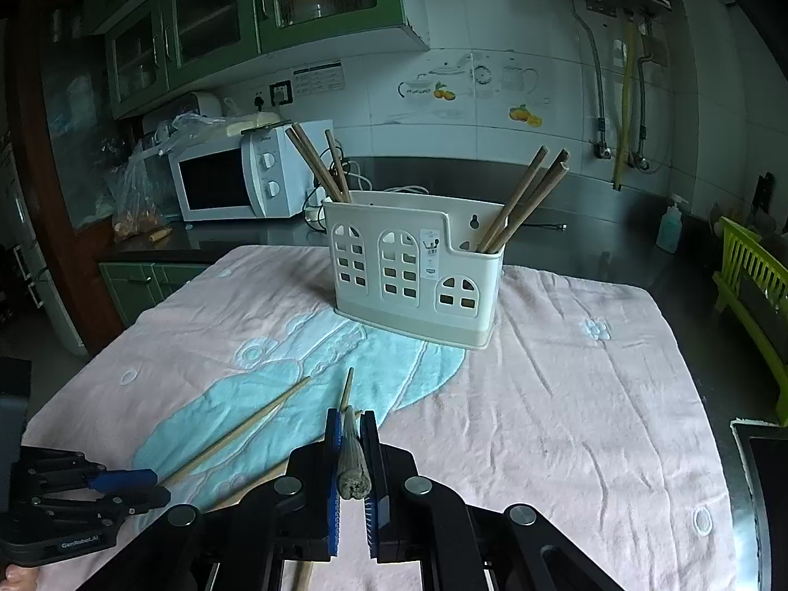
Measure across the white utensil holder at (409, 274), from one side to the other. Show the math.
Actual size ≈ 15.8 cm
Opposite edges: (402, 333), (418, 194)
Apparent size = √((418 - 402)² + (333 - 194)²) = 140 px
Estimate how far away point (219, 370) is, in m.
0.36
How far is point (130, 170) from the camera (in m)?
0.97
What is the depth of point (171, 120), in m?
0.95
